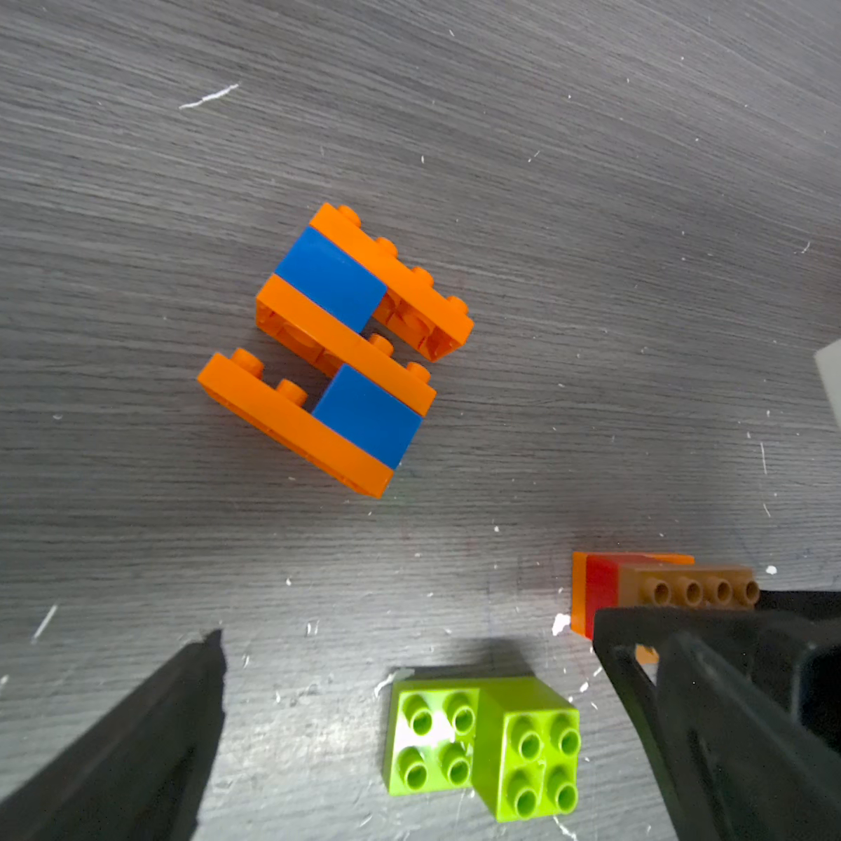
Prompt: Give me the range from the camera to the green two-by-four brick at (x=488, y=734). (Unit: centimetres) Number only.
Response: 16.6

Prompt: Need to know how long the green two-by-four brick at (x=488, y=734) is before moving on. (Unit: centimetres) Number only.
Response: 6.8

